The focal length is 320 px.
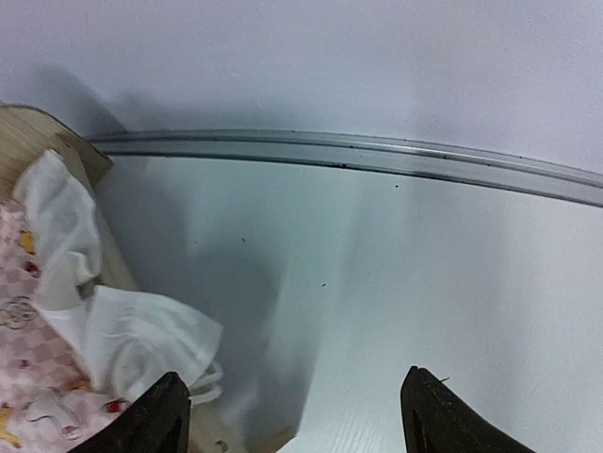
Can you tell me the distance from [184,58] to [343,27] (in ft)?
0.618

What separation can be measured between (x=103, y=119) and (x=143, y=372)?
50.1 cm

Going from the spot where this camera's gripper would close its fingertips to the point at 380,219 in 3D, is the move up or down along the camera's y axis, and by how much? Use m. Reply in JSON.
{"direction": "up", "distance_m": 0.060}

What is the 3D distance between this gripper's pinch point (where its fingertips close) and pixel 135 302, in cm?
15.9

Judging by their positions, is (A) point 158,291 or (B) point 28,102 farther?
(B) point 28,102

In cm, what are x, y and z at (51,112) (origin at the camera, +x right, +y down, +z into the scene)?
(-51.4, -24.2, 51.9)

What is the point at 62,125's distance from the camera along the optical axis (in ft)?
1.232

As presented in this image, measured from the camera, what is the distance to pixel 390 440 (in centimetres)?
24.7

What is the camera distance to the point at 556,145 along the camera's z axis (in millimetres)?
271

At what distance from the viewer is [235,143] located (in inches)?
17.18

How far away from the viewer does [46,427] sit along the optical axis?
0.161 meters

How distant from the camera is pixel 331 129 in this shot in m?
0.393

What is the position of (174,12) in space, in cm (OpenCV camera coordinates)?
(-11.8, -21.0, 25.4)

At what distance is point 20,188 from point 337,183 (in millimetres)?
412

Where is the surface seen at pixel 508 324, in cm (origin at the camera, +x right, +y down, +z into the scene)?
(20.2, 9.2, 25.2)

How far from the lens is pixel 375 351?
0.282 metres

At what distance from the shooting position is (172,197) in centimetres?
42.1

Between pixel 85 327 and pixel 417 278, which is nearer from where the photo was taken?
pixel 85 327

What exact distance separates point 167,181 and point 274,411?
33.2 cm

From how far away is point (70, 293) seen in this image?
0.758 ft

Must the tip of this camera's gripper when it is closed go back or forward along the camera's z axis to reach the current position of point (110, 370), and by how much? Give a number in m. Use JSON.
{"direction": "forward", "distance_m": 0.098}

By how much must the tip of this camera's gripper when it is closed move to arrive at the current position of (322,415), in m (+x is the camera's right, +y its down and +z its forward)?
(0.026, 0.128, 0.179)

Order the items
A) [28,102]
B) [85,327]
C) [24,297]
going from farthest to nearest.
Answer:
[28,102] > [24,297] > [85,327]

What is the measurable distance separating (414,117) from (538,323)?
0.250m

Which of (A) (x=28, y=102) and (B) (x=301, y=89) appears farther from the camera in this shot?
(A) (x=28, y=102)

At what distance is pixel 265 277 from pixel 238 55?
23.8cm

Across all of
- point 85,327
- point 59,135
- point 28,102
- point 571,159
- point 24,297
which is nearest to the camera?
point 85,327
